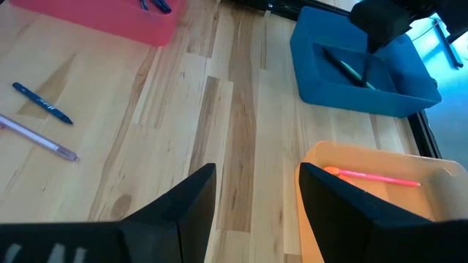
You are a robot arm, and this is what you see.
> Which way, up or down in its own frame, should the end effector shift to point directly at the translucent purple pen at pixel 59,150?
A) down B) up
A
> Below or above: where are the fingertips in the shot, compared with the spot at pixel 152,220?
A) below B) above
B
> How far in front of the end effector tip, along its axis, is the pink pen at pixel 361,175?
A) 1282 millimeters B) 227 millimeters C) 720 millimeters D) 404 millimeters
B
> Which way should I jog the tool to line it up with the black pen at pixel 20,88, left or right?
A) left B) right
A
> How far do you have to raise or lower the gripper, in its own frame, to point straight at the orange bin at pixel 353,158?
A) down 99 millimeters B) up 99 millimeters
A
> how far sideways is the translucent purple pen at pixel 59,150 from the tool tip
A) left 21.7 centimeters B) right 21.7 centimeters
A
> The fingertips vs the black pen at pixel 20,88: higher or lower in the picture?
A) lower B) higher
A
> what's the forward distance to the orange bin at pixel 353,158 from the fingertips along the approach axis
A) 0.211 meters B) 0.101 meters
A
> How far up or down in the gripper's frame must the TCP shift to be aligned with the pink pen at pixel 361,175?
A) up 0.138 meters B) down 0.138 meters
B
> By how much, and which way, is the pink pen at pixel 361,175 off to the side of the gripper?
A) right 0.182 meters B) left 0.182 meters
A
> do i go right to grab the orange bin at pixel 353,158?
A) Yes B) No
A
